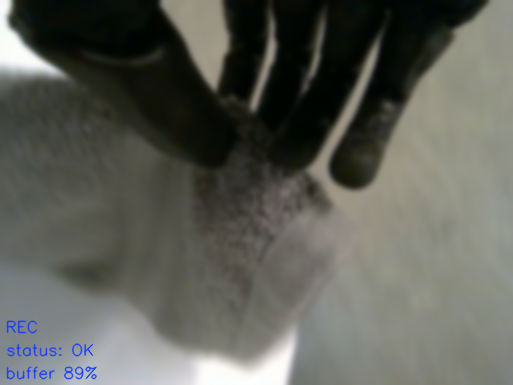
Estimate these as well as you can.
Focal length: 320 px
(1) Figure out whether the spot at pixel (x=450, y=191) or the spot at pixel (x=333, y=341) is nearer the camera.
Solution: That's the spot at pixel (x=450, y=191).
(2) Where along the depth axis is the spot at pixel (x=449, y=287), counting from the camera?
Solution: Roughly 60.8 cm from the viewpoint.
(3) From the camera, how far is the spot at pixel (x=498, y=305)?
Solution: The camera is 58.9 cm from the spot at pixel (x=498, y=305).
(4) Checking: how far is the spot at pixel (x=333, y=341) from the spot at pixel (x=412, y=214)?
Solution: It's about 34.6 cm.
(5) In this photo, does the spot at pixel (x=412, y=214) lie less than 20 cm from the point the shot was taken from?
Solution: nope
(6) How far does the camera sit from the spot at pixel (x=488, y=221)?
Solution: Maybe 55.9 cm.
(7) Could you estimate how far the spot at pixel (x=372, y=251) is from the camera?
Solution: The spot at pixel (x=372, y=251) sits about 64.1 cm away.
